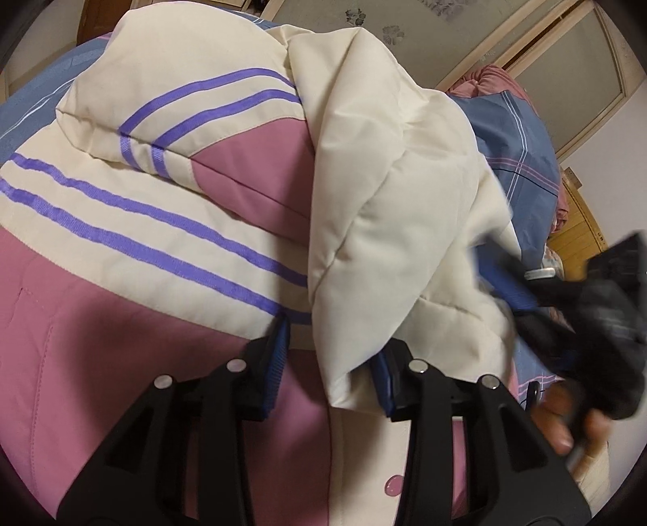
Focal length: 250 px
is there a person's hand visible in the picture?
yes, at the right side
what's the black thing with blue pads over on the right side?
it looks like another gripper, held by someone's hand.
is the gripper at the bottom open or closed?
partly open
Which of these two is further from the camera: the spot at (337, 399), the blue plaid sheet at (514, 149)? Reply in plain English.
Between the spot at (337, 399) and the blue plaid sheet at (514, 149), the object deeper in the scene is the blue plaid sheet at (514, 149).
